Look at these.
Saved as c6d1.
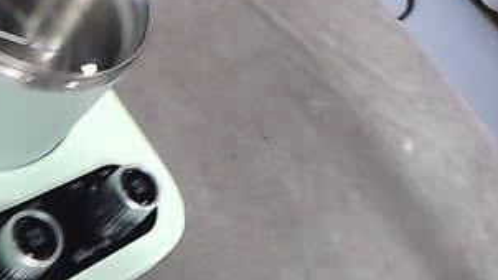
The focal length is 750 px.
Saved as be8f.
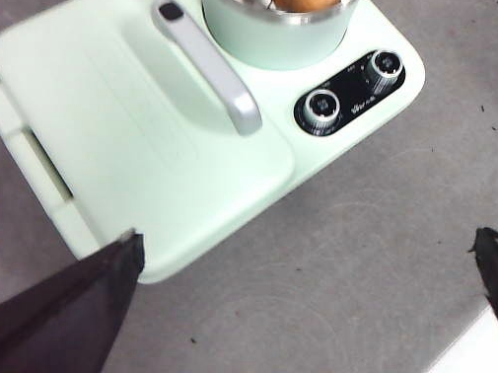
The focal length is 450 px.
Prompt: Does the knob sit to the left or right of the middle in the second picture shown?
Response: right

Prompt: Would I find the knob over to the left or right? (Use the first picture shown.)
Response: left

